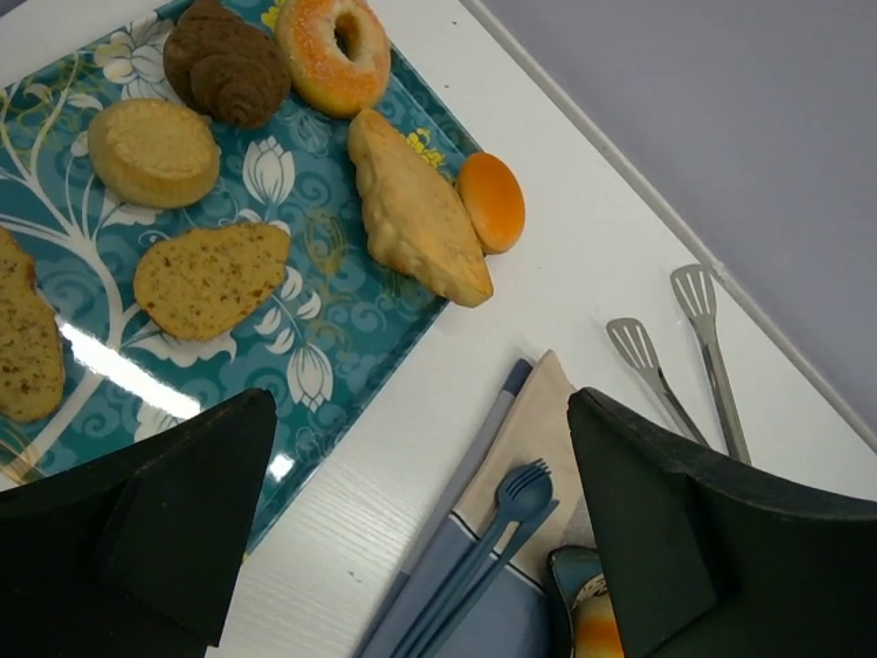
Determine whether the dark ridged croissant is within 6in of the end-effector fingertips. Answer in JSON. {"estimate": false}
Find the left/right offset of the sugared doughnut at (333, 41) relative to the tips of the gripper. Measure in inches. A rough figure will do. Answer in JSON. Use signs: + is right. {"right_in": -3}
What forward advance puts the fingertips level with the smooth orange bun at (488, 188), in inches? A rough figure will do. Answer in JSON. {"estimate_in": 10}
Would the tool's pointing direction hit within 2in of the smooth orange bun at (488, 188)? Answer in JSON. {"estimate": false}
